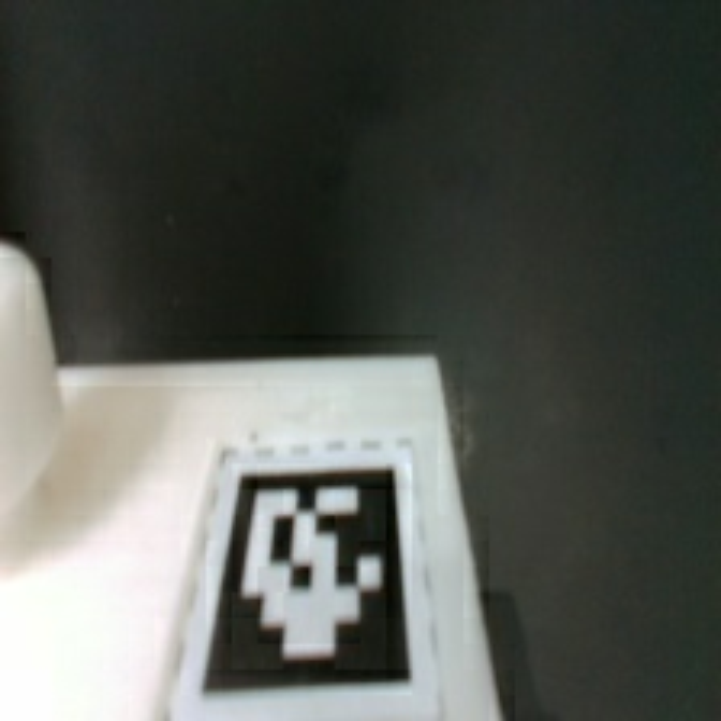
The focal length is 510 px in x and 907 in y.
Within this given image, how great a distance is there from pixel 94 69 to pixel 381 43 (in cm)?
6.4

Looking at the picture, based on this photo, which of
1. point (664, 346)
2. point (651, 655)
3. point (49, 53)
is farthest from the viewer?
point (651, 655)

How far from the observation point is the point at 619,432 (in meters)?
0.143

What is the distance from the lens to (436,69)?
0.380 ft

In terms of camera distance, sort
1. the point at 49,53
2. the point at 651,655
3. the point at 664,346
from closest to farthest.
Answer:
the point at 49,53 < the point at 664,346 < the point at 651,655

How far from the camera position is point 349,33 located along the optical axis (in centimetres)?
11.3

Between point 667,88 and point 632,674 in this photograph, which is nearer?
point 667,88

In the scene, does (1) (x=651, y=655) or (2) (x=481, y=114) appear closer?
(2) (x=481, y=114)

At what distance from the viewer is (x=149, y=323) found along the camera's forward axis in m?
0.131

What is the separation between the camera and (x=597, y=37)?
115 millimetres

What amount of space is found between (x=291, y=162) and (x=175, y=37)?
0.029 m

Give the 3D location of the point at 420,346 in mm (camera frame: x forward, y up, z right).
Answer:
(135, 1, 14)

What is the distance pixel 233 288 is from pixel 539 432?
86mm

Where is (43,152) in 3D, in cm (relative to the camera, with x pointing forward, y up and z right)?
(11.9, 2.7, -7.5)

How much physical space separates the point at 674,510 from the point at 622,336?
0.040 m

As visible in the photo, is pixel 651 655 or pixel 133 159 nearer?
pixel 133 159

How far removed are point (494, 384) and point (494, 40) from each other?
0.166ft

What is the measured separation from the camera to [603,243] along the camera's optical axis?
128 millimetres

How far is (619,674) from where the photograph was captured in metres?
0.168

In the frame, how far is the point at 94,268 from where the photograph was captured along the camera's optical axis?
12.7 centimetres

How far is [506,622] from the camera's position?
161 millimetres

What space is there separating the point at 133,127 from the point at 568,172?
0.103 meters

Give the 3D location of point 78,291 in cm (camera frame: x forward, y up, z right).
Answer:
(12.9, 0.9, -7.2)
